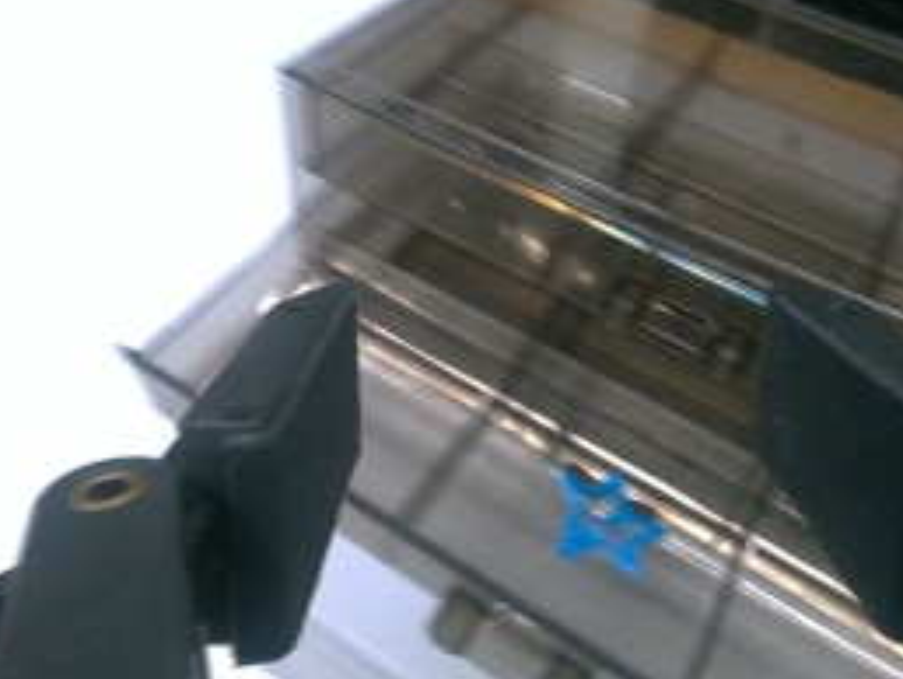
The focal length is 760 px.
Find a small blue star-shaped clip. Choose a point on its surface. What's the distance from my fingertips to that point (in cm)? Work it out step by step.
Where the fingertips would meet: pixel (538, 348), depth: about 11.2 cm
Small blue star-shaped clip: pixel (607, 526), depth: about 21.7 cm
Forward = object depth - fingertip depth = 21.7 - 11.2 = 10.5 cm
Right of the fingertips: about 2.8 cm
Down from the fingertips: about 5.9 cm
Distance = sqrt(forward^2 + right^2 + down^2) = sqrt(10.5^2 + 2.8^2 + 5.9^2) = 12.4 cm
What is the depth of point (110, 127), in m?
0.332
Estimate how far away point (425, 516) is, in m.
0.223
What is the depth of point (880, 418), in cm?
7.6
